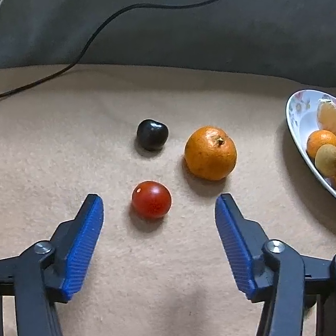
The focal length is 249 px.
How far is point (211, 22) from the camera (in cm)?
25.1
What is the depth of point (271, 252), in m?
0.071
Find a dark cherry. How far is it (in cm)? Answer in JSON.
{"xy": [151, 134], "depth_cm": 18.9}
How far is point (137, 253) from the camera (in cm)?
14.1
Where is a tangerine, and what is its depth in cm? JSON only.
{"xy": [210, 152], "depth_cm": 17.1}
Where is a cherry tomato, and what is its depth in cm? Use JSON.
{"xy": [151, 199], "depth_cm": 15.0}
